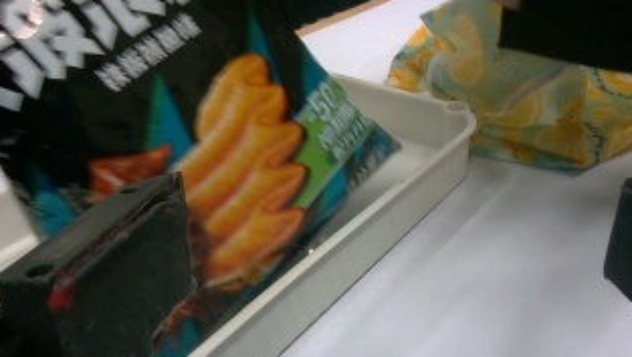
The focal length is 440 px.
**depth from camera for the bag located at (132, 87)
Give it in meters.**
0.186 meters.

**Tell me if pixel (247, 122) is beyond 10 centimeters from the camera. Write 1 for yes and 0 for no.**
1

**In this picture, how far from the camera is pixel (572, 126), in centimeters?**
26.0 centimeters.

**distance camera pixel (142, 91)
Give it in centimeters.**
18.8 centimeters.

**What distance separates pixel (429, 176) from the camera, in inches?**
9.2 inches.

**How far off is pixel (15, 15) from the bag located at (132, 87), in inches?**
1.8 inches.

